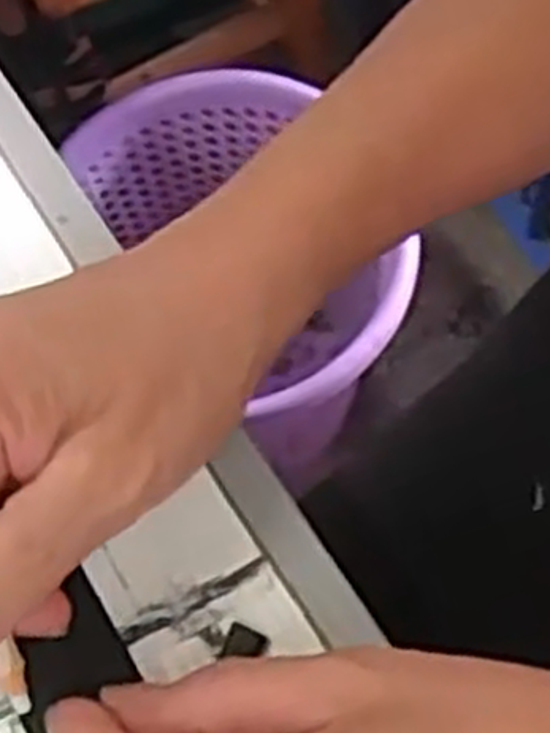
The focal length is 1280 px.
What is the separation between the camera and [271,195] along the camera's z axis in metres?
0.327

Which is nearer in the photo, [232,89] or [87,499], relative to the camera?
[87,499]

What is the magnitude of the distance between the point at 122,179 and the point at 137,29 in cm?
29.3

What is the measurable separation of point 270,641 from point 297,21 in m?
0.767

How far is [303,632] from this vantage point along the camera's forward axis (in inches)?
12.75

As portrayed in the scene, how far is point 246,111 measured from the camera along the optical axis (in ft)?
3.157

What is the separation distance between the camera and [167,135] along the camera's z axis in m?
0.973

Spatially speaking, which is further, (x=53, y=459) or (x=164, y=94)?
(x=164, y=94)

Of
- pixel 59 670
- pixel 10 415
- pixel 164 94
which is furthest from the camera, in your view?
pixel 164 94

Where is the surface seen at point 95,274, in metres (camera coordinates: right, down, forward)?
(-0.044, -0.023, 0.311)

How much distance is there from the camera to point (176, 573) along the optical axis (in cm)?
33.1

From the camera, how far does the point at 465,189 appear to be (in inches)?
14.28

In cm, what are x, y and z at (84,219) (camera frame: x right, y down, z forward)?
(-5.7, -4.5, 38.3)

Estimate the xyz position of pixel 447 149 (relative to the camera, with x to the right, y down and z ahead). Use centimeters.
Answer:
(4.7, -6.0, 34.9)

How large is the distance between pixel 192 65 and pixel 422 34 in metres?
0.620

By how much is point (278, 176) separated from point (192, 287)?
0.049m

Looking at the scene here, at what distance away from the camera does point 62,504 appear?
28.2cm

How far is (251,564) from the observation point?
13.05 inches

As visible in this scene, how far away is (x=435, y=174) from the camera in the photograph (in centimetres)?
34.8

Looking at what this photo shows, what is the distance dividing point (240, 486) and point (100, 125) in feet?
2.138

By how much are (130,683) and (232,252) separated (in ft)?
0.357

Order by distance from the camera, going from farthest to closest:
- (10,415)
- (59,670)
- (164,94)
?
(164,94) → (59,670) → (10,415)
